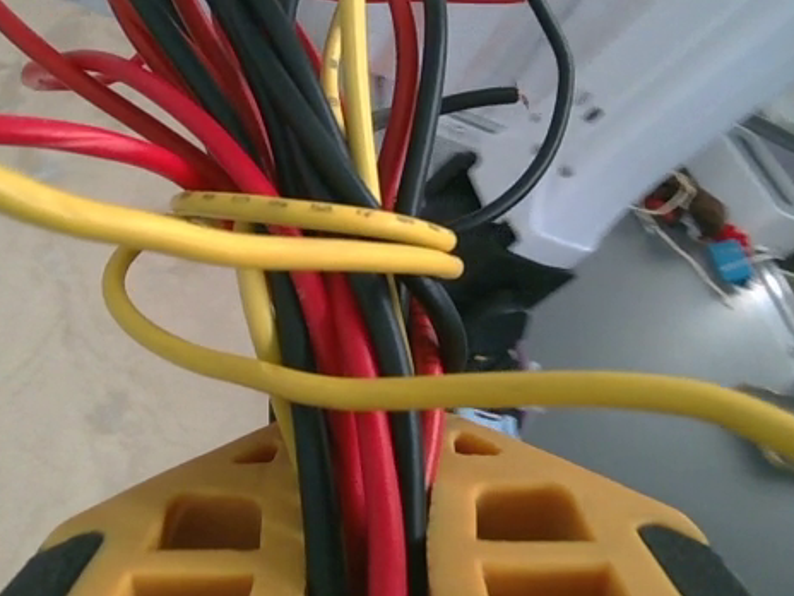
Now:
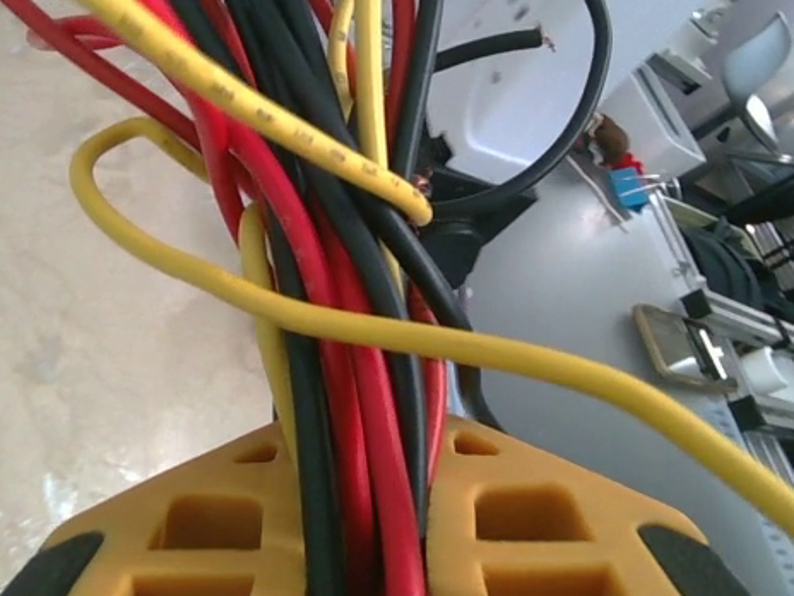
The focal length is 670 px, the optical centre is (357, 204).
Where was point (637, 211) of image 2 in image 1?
[743, 285]
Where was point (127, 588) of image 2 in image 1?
on the gripper
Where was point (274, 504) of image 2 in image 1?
on the gripper
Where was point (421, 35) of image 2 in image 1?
moved
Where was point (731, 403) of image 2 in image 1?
out of view
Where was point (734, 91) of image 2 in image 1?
out of view
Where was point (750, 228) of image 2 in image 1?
out of view
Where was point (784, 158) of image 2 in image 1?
out of view
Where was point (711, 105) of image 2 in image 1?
out of view
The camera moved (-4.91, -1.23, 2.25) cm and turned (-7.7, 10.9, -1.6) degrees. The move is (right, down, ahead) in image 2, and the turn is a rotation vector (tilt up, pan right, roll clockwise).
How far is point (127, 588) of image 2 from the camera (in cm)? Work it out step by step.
In image 1: it moves with the camera, so can't triangulate
Depth by eye ≈ 5.8 cm
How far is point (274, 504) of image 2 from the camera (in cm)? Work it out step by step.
In image 1: it moves with the camera, so can't triangulate
Depth by eye ≈ 6.8 cm
